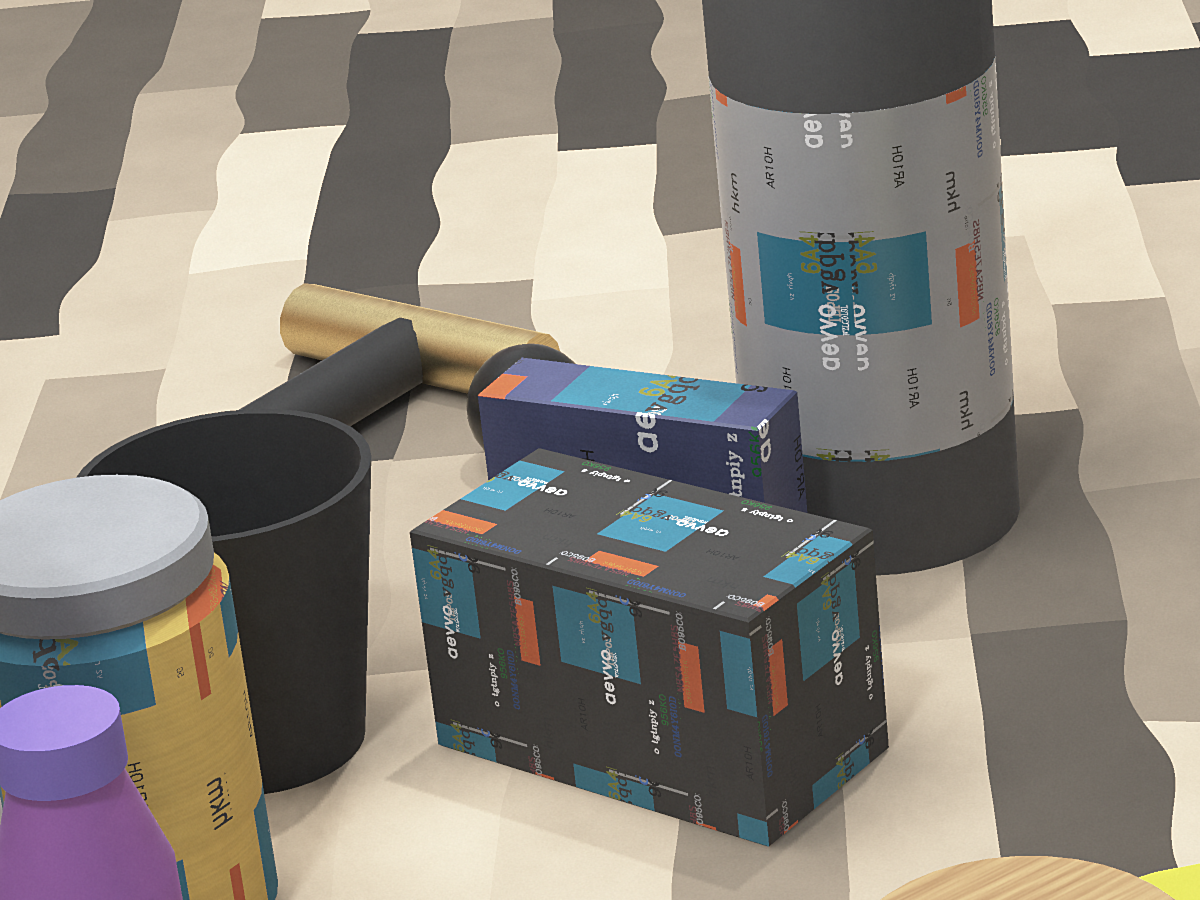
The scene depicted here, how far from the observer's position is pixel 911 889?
748 mm

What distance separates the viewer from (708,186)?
1.464 metres

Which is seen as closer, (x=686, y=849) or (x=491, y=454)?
(x=686, y=849)

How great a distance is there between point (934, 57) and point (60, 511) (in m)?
0.299

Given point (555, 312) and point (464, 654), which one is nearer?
point (464, 654)

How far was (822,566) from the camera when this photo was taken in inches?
39.48

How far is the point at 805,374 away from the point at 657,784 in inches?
6.32

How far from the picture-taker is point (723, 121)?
1111mm

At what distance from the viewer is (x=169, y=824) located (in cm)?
95.5

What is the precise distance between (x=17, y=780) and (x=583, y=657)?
237 mm

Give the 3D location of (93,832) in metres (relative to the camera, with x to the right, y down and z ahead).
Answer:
(-0.115, 0.087, 0.829)

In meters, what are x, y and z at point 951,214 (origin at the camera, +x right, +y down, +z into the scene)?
(0.106, -0.071, 1.104)

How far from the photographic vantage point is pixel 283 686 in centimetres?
104.4

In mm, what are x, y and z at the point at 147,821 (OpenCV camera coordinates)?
(-104, 86, 842)

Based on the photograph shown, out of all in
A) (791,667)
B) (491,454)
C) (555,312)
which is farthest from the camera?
(555,312)

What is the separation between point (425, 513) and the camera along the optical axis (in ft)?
4.003

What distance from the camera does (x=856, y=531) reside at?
3.341 ft

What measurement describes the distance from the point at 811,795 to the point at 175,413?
0.378 m

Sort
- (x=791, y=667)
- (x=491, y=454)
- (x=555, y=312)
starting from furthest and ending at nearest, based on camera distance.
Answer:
(x=555, y=312), (x=491, y=454), (x=791, y=667)

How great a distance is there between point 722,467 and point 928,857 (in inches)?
5.99

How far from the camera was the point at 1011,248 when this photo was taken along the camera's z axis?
137.5 cm

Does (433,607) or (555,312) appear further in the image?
(555,312)

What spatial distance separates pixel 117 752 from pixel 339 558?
21.4 centimetres
